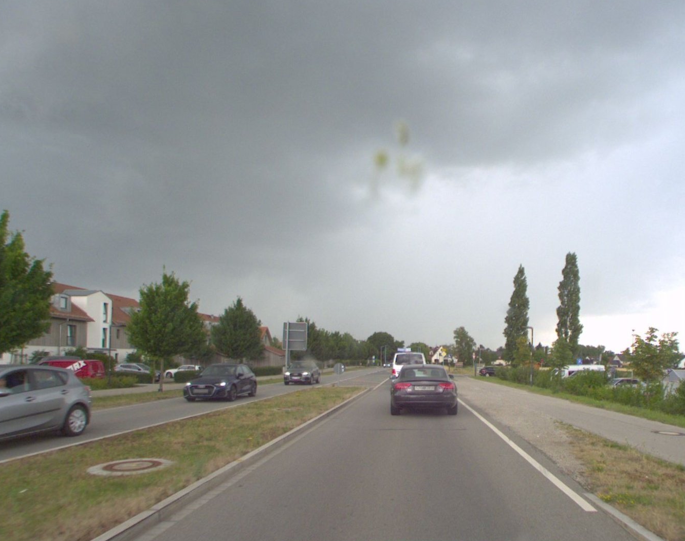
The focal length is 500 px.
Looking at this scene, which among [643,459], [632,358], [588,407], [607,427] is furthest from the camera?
[632,358]

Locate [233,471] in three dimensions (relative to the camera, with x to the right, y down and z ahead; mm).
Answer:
(-1437, 2623, 6425)

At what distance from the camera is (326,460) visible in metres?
7.16

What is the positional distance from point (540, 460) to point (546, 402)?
14184 mm

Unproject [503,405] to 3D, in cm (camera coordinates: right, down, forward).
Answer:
(588, 479, 1710)

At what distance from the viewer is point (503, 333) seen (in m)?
68.7

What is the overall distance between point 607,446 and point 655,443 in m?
1.33

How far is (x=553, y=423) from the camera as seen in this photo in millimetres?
12025

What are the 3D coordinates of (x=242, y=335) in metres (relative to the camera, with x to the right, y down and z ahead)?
(-7.86, 5.26, 40.59)

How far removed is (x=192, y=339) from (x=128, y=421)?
54.8 ft

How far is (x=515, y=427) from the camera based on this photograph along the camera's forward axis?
36.6 feet

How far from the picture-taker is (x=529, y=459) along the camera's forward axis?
6982 mm

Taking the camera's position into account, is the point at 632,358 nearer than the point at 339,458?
No

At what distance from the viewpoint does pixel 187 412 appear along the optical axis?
15.1 m

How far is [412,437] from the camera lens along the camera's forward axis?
9087 mm

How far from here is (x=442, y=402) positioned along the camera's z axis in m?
12.0

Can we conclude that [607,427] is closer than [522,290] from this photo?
Yes

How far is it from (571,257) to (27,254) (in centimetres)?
6485

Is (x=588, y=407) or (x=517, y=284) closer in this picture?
(x=588, y=407)

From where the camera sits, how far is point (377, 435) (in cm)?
943

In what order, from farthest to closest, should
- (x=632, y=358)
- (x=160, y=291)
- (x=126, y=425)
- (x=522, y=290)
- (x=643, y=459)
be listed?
(x=522, y=290) > (x=160, y=291) > (x=632, y=358) > (x=126, y=425) > (x=643, y=459)

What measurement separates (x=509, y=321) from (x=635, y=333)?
43.9 m

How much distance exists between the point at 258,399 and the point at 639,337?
68.3ft
